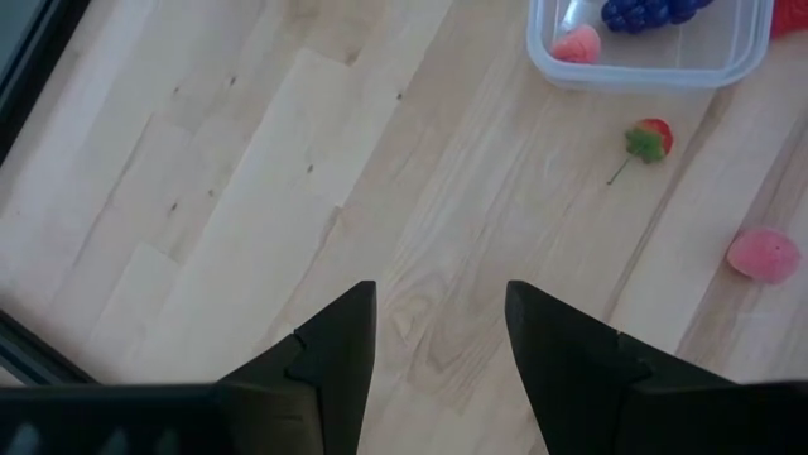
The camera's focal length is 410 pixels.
<question>Would a sideways shift to the camera's left take the gripper toward or away from the strawberry @ (649, 138)?
A. toward B. away from</question>
<answer>B. away from</answer>
<question>To close the horizontal gap between the strawberry @ (649, 138) and the gripper by moving only the gripper, should it be shifted right or left?
A. right B. left</question>
<answer>A. right</answer>
<question>In an image editor, if I drag the small pink round fruit @ (764, 257) horizontally until it overlaps the gripper, which direction, left or right, do I drag?
A. right B. left</question>
<answer>B. left</answer>
